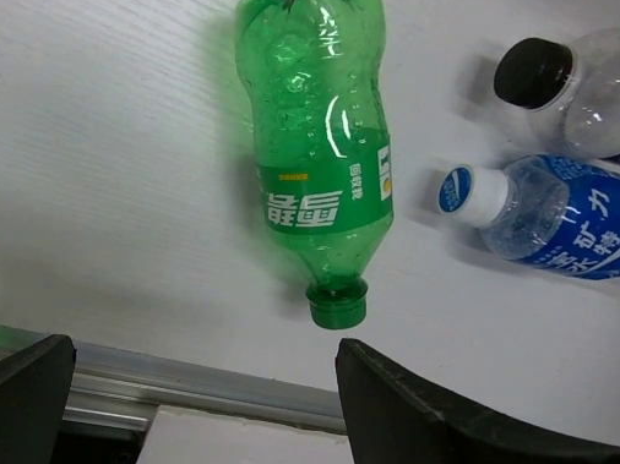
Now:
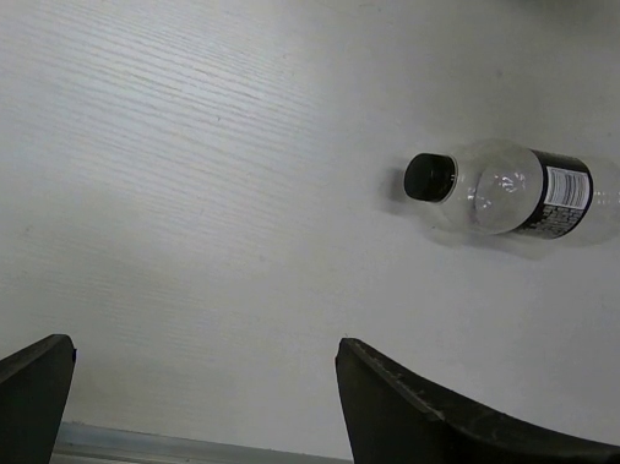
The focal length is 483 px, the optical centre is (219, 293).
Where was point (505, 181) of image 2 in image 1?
out of view
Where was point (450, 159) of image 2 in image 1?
[568, 51]
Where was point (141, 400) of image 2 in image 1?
[132, 315]
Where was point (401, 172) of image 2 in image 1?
[492, 63]
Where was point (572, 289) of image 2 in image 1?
out of view
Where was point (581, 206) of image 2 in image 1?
out of view
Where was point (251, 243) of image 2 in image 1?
hidden
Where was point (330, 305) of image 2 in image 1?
hidden
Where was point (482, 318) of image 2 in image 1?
hidden
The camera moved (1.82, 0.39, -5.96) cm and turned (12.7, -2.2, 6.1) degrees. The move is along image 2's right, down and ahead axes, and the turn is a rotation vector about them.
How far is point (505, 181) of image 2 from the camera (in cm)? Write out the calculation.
Same point in image 1: out of view, so can't triangulate
Depth by eye: about 29.9 cm
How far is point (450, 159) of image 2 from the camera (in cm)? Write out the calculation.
Same point in image 1: (568, 51)
Lens distortion: small
With the camera's turn undone = (568, 51) rotated by (-12.7, 2.2, -6.1) degrees = (544, 136)
Shift in x = 544 - 450 = 94 px
Pixels from centre = 544 - 219 = 325 px
Depth = (focal length * move right - pixels from centre * move ahead) / shift = (483 * 1.82 - 325 * (-5.96)) / 94 = (879.06 - (-1937)) / 94 = 2816.06 / 94 = 30.0 cm
